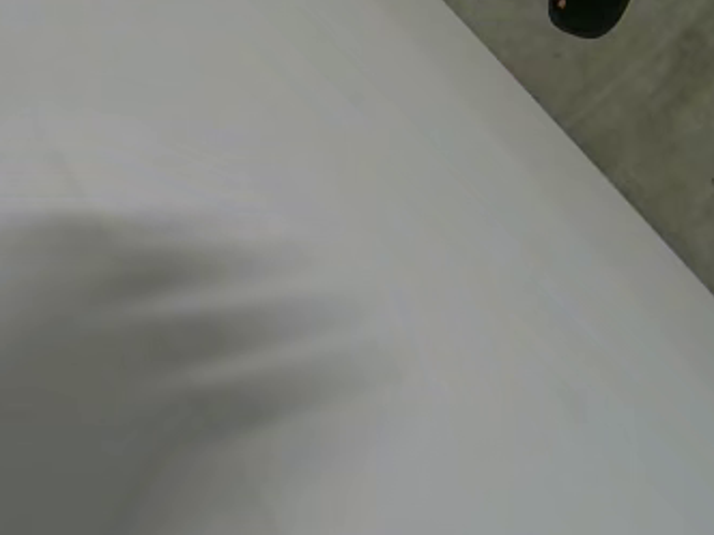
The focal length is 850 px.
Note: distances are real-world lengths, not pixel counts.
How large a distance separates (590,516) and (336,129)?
19.7 cm

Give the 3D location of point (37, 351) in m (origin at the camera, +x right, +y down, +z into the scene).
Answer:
(-0.078, 0.021, 0.200)

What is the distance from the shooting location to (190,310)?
9.85 inches

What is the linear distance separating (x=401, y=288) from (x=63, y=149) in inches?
5.78

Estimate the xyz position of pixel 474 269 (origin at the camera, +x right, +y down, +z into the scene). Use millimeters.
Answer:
(53, 1, 404)

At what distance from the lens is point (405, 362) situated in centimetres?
31.2

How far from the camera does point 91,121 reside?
0.28m

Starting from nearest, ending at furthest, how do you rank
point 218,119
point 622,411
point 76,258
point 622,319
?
point 76,258
point 218,119
point 622,411
point 622,319

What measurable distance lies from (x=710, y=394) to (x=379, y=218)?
0.25m

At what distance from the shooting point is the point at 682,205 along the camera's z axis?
0.69m

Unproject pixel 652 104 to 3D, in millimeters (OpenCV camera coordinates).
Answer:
(229, -129, 696)

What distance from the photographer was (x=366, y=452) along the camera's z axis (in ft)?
0.87

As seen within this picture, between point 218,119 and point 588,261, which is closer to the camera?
point 218,119

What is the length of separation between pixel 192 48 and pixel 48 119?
0.11 meters

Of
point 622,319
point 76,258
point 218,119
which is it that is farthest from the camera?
point 622,319

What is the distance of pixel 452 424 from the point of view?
12.07 inches

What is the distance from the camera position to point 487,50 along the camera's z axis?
75.2 cm

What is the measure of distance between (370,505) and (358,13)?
1.273ft

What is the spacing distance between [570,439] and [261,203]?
15.8cm

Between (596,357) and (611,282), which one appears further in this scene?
(611,282)

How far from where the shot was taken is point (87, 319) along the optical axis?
21.9 cm

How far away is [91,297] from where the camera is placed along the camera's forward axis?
0.23 meters
